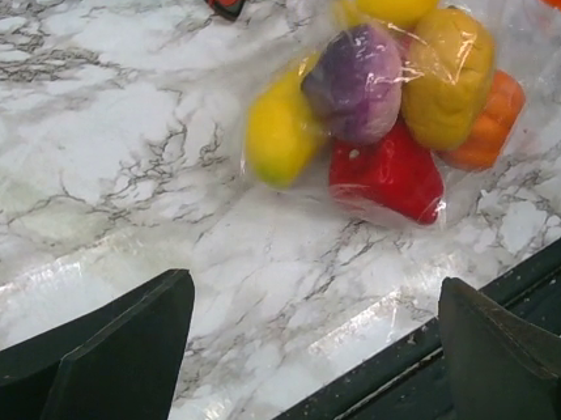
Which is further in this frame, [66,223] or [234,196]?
[234,196]

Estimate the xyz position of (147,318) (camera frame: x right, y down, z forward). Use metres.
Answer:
(-0.029, 0.024, 0.117)

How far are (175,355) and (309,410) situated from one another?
276 mm

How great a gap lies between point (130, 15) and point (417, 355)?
0.350 m

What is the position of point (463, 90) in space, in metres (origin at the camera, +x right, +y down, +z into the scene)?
(0.115, -0.075, 0.312)

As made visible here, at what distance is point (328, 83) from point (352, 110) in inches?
0.89

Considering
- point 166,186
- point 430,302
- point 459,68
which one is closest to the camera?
point 459,68

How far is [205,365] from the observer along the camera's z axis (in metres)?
0.372

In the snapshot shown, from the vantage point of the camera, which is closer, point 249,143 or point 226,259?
point 249,143

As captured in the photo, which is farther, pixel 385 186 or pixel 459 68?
pixel 385 186

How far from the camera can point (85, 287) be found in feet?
1.190

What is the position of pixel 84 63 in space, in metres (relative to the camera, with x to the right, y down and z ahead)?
(-0.141, -0.106, 0.388)

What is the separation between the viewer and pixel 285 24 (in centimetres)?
43.1

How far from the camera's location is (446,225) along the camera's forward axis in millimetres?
437

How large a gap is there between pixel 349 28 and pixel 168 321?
25.2 centimetres

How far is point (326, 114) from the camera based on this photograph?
1.079 ft

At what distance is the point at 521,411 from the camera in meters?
0.078

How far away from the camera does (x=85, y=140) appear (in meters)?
0.379

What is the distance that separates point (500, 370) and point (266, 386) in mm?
312

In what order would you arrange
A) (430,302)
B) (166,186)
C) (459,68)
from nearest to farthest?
(459,68)
(166,186)
(430,302)

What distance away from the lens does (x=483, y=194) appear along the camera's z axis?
451 millimetres

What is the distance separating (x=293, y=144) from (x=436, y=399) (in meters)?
0.244

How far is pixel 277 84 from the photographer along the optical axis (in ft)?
1.153
